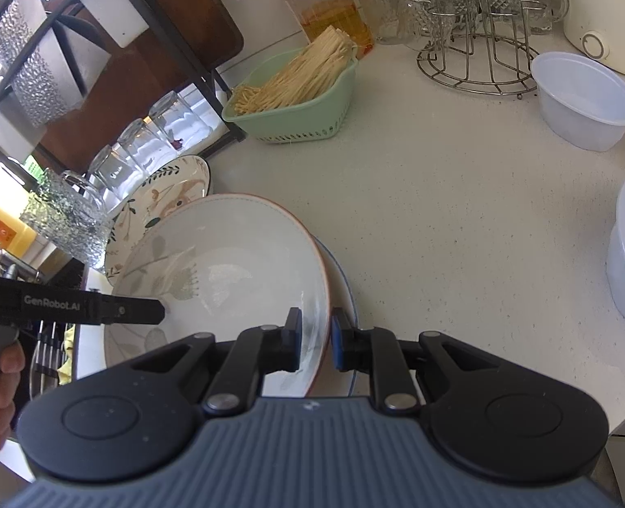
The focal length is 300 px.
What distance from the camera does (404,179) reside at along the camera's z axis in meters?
0.227

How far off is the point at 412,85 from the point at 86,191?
47.7cm

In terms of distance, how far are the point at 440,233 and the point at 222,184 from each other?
0.236 m

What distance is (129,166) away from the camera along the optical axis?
0.389 m

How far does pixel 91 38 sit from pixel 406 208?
0.378 m

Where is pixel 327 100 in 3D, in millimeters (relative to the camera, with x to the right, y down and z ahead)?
(12, -129, 230)

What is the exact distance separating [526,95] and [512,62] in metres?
0.069

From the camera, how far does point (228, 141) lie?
350 mm

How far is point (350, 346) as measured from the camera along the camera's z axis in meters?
0.095

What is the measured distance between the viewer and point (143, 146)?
363 millimetres

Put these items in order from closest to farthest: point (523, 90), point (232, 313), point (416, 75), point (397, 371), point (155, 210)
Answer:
point (397, 371)
point (232, 313)
point (523, 90)
point (416, 75)
point (155, 210)

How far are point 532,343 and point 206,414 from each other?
17.4 centimetres

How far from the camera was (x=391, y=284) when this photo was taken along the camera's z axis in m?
0.192

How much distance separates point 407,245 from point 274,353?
0.140 metres

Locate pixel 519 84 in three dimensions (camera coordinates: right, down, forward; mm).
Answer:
(221, -176, 223)

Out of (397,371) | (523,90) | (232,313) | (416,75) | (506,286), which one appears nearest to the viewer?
(397,371)

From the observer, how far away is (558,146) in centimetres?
18.0

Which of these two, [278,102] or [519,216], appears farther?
[278,102]

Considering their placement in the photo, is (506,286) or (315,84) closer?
(506,286)

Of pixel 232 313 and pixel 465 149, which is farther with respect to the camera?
pixel 465 149

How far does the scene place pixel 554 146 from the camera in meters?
0.182

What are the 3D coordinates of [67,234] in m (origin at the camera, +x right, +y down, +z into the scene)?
(-0.303, -0.019, 0.279)

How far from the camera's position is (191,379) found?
2.57 inches
